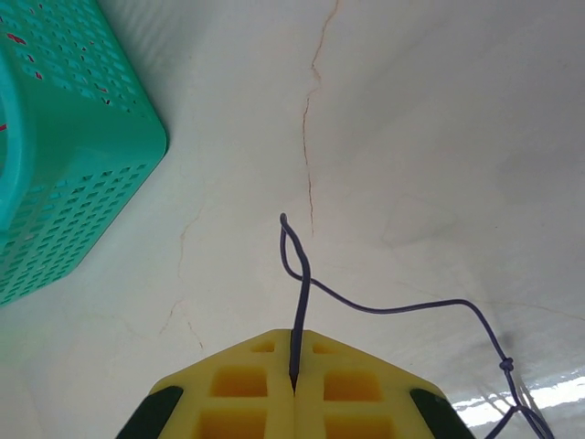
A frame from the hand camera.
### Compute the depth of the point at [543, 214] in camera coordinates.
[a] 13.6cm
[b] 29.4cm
a

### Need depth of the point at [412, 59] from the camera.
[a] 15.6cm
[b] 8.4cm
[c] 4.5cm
a

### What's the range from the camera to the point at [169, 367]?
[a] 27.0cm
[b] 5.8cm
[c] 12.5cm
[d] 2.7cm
a

